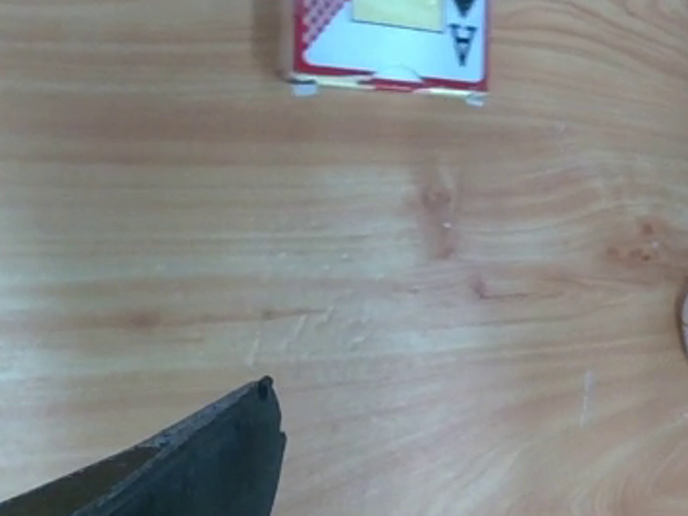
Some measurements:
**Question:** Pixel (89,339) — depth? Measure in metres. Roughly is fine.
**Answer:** 0.27 m from the camera.

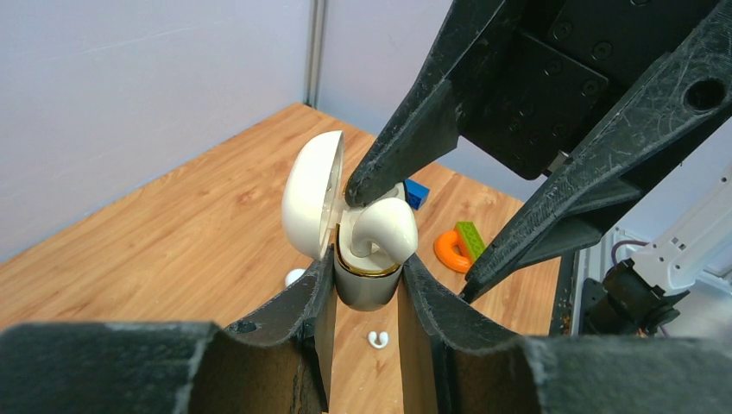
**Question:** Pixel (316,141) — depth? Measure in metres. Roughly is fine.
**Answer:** 0.12 m from the camera.

